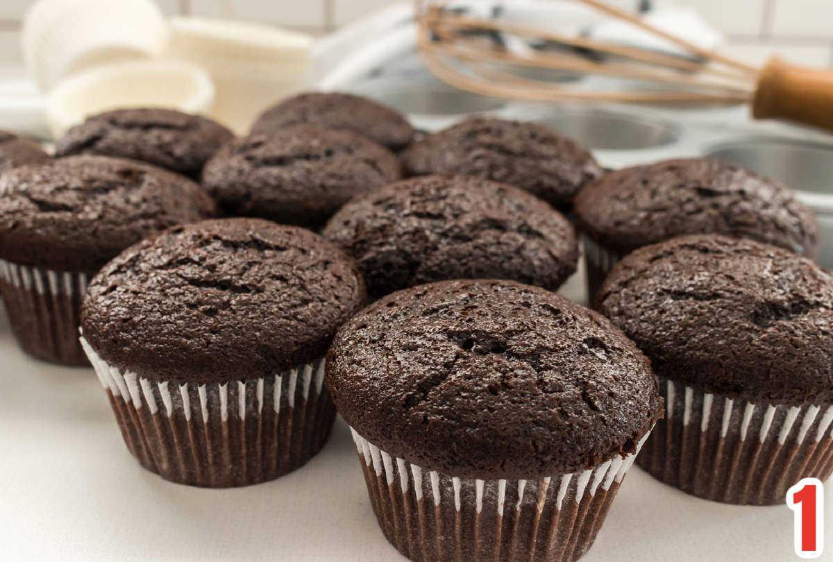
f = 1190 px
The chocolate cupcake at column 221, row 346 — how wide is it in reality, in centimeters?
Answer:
7.0
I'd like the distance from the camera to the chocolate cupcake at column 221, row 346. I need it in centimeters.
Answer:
28.9
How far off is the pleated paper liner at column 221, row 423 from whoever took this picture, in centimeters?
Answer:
30.1
